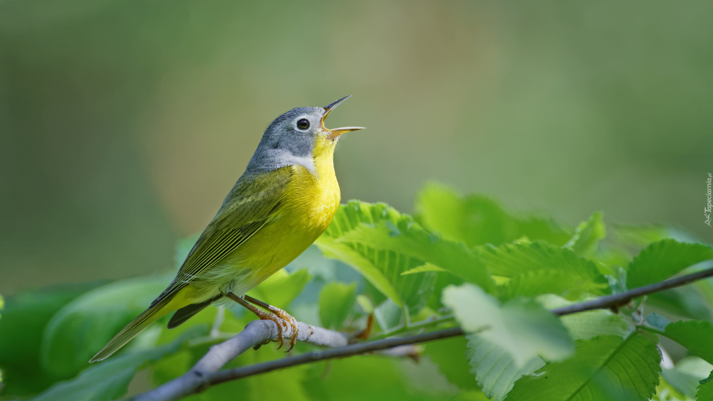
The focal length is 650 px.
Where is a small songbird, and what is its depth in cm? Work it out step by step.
Location: (256, 224)
Edges: (93, 361), (348, 96)
Size in pixels = √((348 − 93)² + (361 − 96)²) = 368 px
Real size ≈ 12.2 cm
Distance = focal length × real size ÷ size in pixels = 650 × 12.2 ÷ 368 = 21.5 cm
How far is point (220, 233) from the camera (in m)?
0.224
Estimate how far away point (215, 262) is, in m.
0.213
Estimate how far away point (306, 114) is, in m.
0.267
